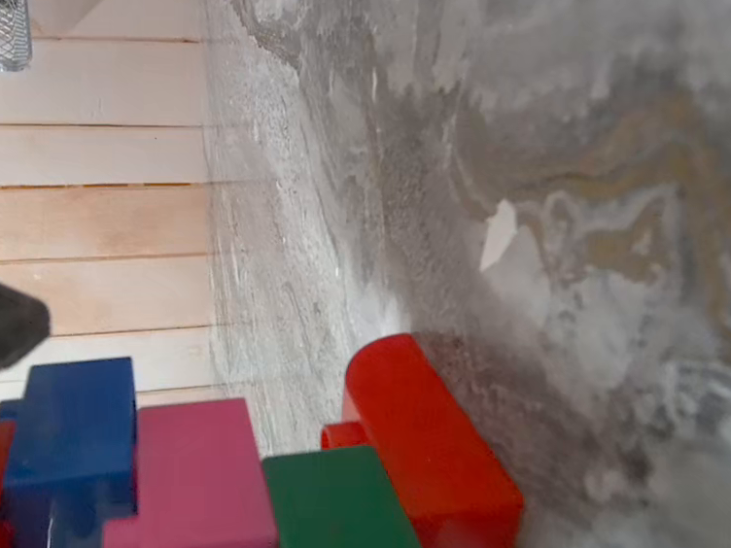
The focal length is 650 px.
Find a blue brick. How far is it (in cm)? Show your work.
Location: (67, 487)
Opposite edges: (1, 494), (134, 493)
Span in pixels = √((134 − 1)² + (494 − 493)²) = 133 px
True span ≈ 1.9 cm
Distance = focal length × true span / span in pixels = 650 × 1.9 / 133 = 9.3 cm
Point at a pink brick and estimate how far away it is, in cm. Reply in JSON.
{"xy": [196, 544], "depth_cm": 8.7}
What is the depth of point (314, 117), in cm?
20.3
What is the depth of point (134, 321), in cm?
63.1
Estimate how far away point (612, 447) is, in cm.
7.9
